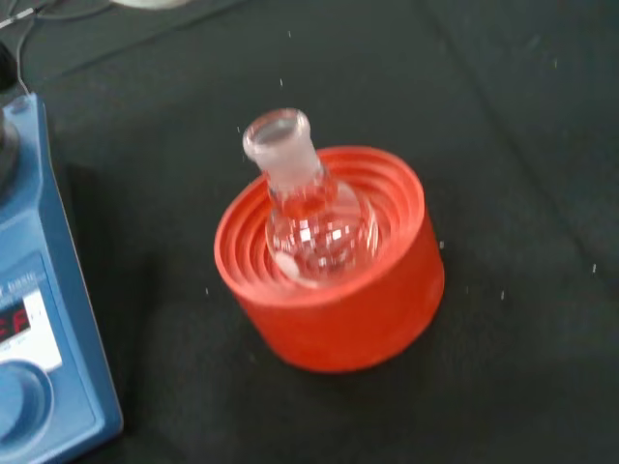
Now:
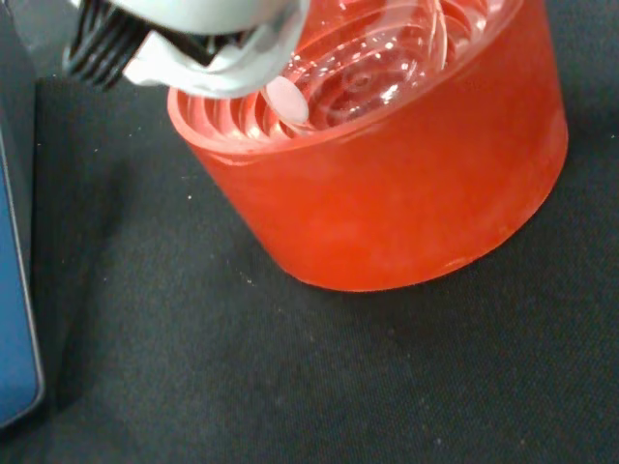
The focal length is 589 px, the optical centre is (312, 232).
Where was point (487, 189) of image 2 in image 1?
[394, 324]
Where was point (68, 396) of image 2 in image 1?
[133, 426]
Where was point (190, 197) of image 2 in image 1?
[207, 291]
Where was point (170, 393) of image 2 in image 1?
[204, 428]
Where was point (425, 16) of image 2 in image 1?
[364, 222]
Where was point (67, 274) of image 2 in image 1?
[120, 339]
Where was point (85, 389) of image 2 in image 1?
[145, 422]
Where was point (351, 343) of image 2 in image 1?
[315, 403]
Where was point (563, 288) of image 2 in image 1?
[430, 379]
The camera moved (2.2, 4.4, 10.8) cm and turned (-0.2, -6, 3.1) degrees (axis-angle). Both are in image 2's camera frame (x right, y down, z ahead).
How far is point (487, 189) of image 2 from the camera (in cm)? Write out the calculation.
In image 1: (394, 324)
Lens distortion: small
With the camera's turn undone = (394, 324) rotated by (0.2, 6, -3.1) degrees = (463, 317)
Disparity in y = 317 − 189 = 128 px
Pixels from centre = 317 − 232 = 85 px
Depth = (focal length × move down − pixels from centre × move ahead) / disparity = (589 × 4.4 − 85 × 10.8) / 128 = (2591.6 − 918) / 128 = 1673.6 / 128 = 13.1 cm
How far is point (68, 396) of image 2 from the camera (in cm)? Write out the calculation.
In image 1: (133, 426)
Lens distortion: small
With the camera's turn undone = (133, 426) rotated by (0.2, 6, -3.1) degrees = (209, 426)
Disparity in x = 209 − 68 = 141 px
Pixels from centre = 209 − 312 = -103 px
Depth = (focal length × move right − pixels from centre × move ahead) / disparity = (589 × 2.2 − (-103) × 10.8) / 141 = (1295.8 − (-1112.4)) / 141 = 2408.2 / 141 = 17.1 cm
